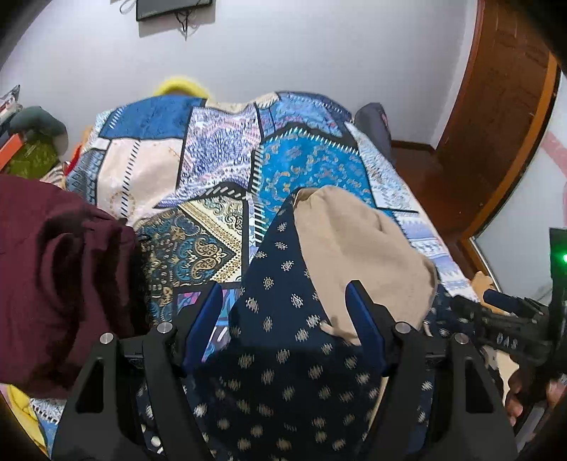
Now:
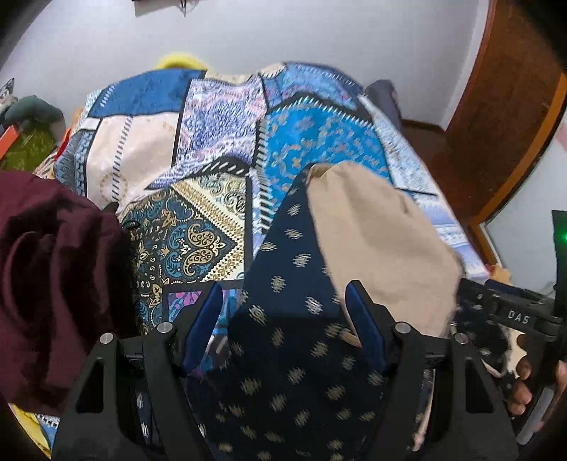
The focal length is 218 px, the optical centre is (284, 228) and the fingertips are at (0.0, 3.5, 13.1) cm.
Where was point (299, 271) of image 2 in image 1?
[285, 274]
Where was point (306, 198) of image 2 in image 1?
[292, 217]
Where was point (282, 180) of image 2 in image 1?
[273, 202]
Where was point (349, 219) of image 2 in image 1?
[330, 234]
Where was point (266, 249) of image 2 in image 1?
[258, 257]
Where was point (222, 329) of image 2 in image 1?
[223, 322]
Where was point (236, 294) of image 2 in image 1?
[235, 293]
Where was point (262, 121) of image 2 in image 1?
[257, 150]
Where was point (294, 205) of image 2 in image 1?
[282, 223]
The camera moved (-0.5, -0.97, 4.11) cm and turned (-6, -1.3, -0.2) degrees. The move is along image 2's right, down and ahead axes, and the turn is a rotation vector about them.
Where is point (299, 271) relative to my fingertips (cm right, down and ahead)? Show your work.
In image 1: (285, 274)
Lens distortion: small
With the camera's turn undone = (285, 274) rotated by (6, 1.3, 0.2) degrees = (290, 251)
Shift in y = 251 − 271 = -20 px
Pixels from centre = 251 − 228 = 23 px
Depth = (focal length × move down − pixels from centre × move ahead) ÷ shift = (218 × (-0.97) − 23 × 4.11) ÷ (-20) = (-211.46 − 94.53) ÷ (-20) = -305.99 ÷ (-20) = 15.3 cm
Right of the camera = (x − centre x) × depth ÷ focal length = (299 − 284) × 15.3 ÷ 218 = 1.1 cm
Down from the camera = (y − centre y) × depth ÷ focal length = (271 − 228) × 15.3 ÷ 218 = 3.0 cm
Offset = (right, down, depth) − fingertips = (1.1, 3.0, 15.3) − (0.0, 3.5, 13.1) = (1.1, -0.5, 2.2) cm
Between the fingers? no
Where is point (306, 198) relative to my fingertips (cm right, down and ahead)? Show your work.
In image 1: (292, 217)
Lens distortion: small
With the camera's turn undone = (292, 217) rotated by (6, 1.3, 0.2) degrees = (297, 194)
Shift in x = 297 − 306 = -9 px, too small to triangulate
Depth by eye ≈ 18.9 cm
Right of the camera = (x − centre x) × depth ÷ focal length = (306 − 284) × 18.9 ÷ 218 = 1.9 cm
Down from the camera = (y − centre y) × depth ÷ focal length = (198 − 228) × 18.9 ÷ 218 = -2.6 cm
Offset = (right, down, depth) − fingertips = (1.9, -2.6, 18.9) − (0.0, 3.5, 13.1) = (1.9, -6.1, 5.8) cm
Between the fingers? no
